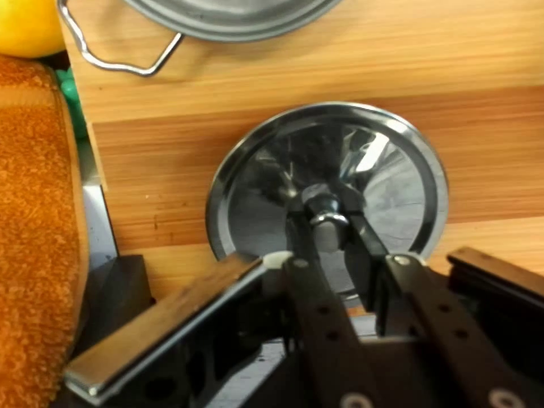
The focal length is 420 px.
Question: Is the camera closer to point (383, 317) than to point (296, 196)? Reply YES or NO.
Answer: YES

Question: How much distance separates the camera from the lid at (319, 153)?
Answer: Roughly 16.9 cm from the viewpoint.

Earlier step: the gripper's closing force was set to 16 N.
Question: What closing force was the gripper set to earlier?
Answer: 16 N

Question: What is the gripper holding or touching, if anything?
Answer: The knob of a metal lid

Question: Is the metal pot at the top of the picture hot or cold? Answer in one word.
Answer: Unknown

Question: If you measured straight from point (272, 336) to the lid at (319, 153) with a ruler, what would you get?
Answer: Approximately 7.7 cm.

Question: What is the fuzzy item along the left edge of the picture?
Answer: An orange towel

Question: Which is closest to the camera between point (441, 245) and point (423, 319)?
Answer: Point (423, 319), I think.

